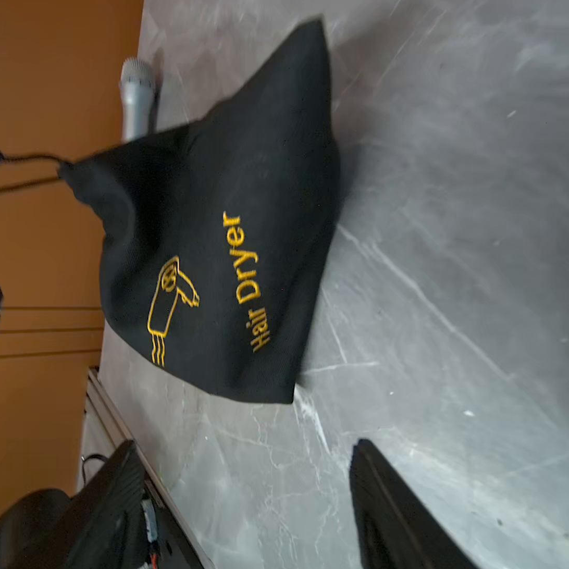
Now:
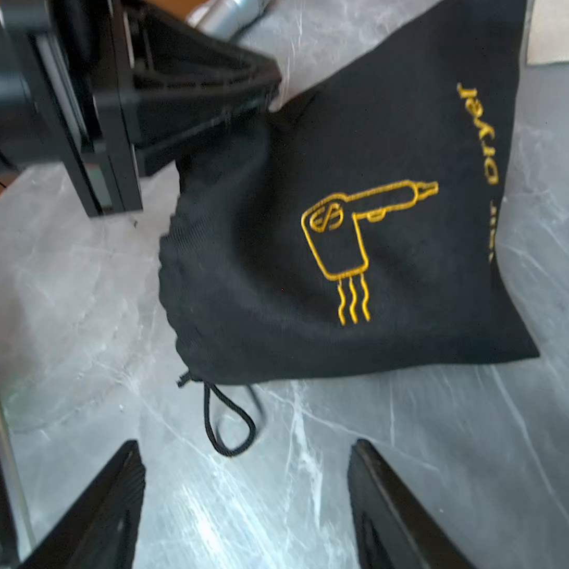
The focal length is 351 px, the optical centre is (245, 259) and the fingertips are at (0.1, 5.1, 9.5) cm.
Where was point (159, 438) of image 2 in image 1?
[230, 446]
